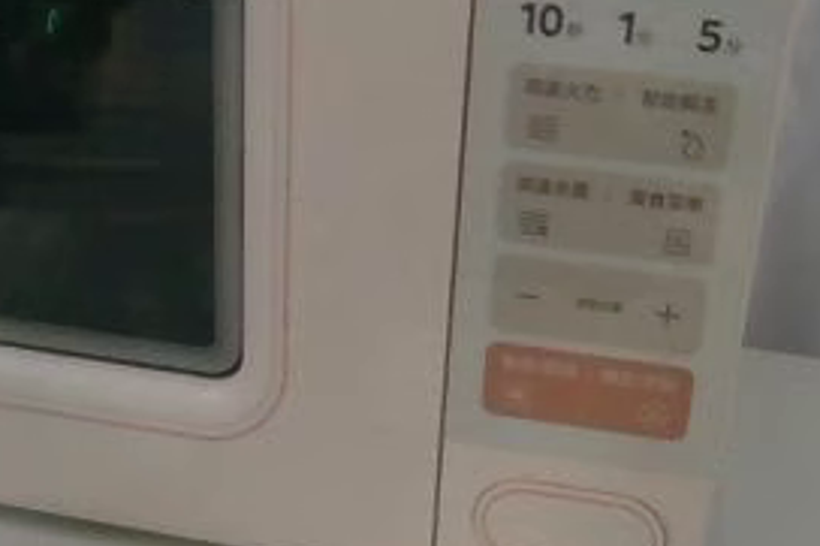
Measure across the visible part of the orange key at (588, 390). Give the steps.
Actual span ≈ 5.9 cm
Opposite edges: (483, 376), (689, 405)
Span in the image = sqrt((689 - 483)^2 + (405 - 376)^2) = 208 px
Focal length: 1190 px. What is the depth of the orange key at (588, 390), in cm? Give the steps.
Depth = focal length * actual span / span in the image = 1190 * 5.9 / 208 = 33.8 cm
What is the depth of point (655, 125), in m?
0.307
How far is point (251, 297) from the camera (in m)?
0.352
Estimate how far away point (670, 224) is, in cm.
31.5
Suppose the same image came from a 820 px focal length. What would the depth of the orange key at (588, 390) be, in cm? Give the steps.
Depth = focal length * actual span / span in the image = 820 * 5.9 / 208 = 23.3 cm
